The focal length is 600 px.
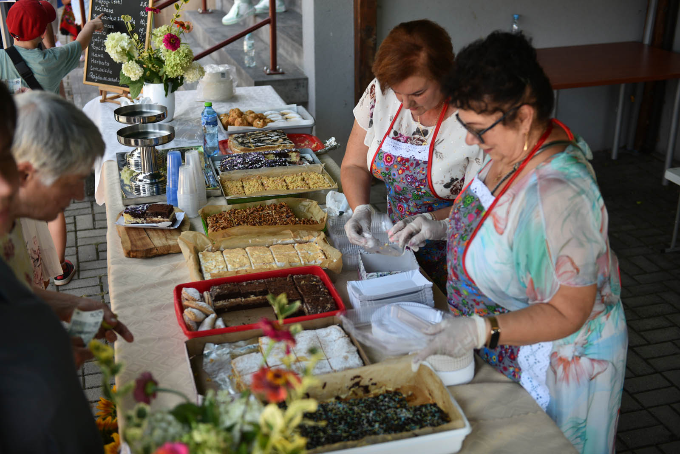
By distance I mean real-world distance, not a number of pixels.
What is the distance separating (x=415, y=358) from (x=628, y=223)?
398cm

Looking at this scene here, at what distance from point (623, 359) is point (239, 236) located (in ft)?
4.84

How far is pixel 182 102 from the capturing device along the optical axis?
4473 mm

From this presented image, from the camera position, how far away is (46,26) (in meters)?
3.98

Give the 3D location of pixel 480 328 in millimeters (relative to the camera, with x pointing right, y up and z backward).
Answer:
(357, -257, -1514)

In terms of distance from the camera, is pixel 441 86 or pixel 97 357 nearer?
pixel 97 357

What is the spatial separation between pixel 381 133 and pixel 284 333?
1.61 m

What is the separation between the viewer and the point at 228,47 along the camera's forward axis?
714 cm

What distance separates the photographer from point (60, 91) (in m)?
5.25

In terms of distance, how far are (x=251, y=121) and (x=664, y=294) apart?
294 centimetres

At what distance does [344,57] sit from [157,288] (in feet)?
11.6

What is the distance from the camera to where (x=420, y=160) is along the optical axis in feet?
7.80

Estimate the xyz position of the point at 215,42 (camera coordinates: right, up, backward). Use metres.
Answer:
(-1.57, 2.32, -7.50)

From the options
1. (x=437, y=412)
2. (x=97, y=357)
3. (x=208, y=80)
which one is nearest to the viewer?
(x=97, y=357)

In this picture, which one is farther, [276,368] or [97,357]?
[276,368]

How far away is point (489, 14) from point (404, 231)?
402 centimetres

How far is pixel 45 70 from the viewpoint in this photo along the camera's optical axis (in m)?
3.99

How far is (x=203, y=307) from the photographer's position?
1987 millimetres

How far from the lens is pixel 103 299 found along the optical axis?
13.0 feet

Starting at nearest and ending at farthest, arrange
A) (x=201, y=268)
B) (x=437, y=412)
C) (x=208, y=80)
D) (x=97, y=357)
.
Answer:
1. (x=97, y=357)
2. (x=437, y=412)
3. (x=201, y=268)
4. (x=208, y=80)

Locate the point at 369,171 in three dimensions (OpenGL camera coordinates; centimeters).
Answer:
(13, 25, -269)

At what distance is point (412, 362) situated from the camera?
164 cm

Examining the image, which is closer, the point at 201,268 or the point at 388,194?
the point at 201,268
